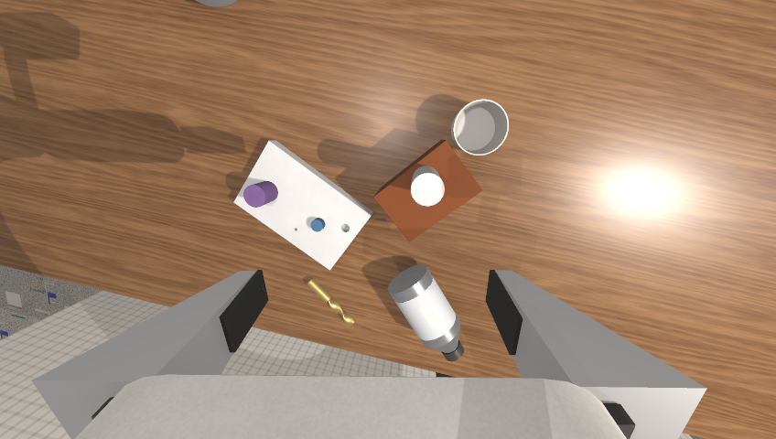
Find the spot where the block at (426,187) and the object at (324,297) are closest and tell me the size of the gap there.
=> ~6.4 inches
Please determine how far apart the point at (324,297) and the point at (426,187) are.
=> ~10.2 inches
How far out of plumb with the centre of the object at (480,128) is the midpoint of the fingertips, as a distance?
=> ~4.4 inches
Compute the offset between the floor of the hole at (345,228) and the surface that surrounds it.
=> ~0.4 inches
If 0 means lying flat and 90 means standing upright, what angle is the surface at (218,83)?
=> ~0 deg
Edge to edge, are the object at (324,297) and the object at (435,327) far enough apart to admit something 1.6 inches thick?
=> Yep
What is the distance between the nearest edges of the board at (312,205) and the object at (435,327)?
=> ~3.0 inches
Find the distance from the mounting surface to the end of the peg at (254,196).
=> ~1.3 inches
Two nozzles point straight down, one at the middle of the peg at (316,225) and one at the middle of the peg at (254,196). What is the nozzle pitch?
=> ~3.1 inches
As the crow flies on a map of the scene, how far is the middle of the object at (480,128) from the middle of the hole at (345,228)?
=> ~8.0 inches
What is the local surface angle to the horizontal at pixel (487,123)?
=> ~0 deg
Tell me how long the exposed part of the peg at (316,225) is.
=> ~0.4 inches
